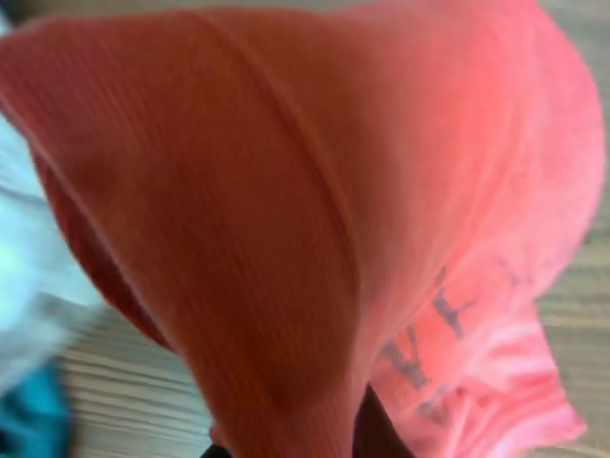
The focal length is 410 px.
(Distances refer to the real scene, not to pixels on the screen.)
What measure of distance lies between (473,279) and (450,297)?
1.5 centimetres

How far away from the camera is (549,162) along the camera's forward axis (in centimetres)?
19.9

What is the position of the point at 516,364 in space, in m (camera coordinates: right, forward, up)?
(0.112, 0.215, -0.072)

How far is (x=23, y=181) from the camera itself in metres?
0.12

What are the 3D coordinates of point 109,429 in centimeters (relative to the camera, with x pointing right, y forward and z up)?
(-10.6, 22.5, -10.9)

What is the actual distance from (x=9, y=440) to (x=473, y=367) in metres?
0.24

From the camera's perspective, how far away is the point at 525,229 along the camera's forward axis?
20.4cm

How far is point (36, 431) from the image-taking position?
0.21m

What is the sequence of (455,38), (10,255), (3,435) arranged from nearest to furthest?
1. (10,255)
2. (455,38)
3. (3,435)

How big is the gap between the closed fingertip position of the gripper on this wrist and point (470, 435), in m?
0.17

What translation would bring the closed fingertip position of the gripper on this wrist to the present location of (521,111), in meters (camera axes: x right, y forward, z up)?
(0.100, 0.094, 0.089)

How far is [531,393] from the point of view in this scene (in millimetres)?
219

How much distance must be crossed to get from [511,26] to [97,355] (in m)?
0.26

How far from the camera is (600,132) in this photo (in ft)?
0.64

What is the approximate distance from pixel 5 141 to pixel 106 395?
6.09 inches

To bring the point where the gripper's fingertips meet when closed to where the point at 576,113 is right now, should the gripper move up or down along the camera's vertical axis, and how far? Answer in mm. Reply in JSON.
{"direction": "up", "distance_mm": 89}

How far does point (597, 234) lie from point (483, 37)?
113mm

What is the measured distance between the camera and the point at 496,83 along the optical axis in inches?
7.15

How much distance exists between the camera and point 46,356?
194 mm

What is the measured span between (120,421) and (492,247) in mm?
216

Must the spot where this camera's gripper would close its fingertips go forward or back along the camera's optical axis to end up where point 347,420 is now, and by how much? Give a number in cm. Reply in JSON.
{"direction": "back", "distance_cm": 3.2}

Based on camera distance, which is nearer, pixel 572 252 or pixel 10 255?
pixel 10 255

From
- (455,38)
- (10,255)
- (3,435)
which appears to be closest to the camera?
(10,255)

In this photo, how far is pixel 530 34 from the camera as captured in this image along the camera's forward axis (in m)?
0.19

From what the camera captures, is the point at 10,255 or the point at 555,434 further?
the point at 555,434

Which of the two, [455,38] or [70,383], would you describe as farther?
[70,383]

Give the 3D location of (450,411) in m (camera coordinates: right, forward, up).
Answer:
(0.077, 0.215, -0.096)
